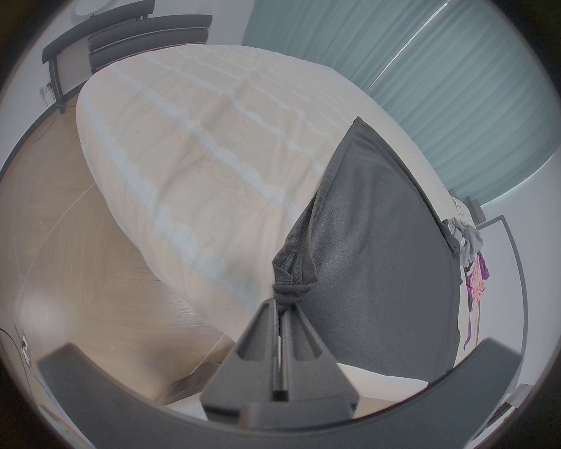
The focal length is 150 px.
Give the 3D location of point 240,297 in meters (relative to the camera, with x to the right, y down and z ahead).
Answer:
(-0.028, 0.051, 0.098)

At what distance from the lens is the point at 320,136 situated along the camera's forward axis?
0.676 ft

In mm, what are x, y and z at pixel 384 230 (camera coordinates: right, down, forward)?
(142, 8, 182)

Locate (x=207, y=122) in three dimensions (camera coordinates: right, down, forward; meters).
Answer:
(-0.077, -0.108, 0.133)

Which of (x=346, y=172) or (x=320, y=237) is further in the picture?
(x=346, y=172)

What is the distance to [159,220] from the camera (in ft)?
0.308

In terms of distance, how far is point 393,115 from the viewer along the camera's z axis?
100.2 centimetres

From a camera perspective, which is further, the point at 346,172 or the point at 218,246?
the point at 346,172

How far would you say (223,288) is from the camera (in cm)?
9.7

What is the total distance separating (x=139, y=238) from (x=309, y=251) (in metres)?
0.141

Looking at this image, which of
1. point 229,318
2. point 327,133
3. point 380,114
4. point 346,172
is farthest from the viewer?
point 380,114

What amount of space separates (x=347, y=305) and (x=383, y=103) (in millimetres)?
1695

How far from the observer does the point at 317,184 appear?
0.530ft

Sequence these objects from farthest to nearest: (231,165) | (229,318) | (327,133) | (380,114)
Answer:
(380,114)
(327,133)
(231,165)
(229,318)

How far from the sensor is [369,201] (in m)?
0.187

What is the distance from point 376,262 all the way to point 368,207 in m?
0.070

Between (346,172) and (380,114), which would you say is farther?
(380,114)

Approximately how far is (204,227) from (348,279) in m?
0.134

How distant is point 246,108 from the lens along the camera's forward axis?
167 mm

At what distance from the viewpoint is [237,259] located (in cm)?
10.5

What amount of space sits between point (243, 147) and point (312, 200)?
0.290 ft

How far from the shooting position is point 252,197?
0.410 ft

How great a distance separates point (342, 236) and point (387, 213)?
11.4 cm
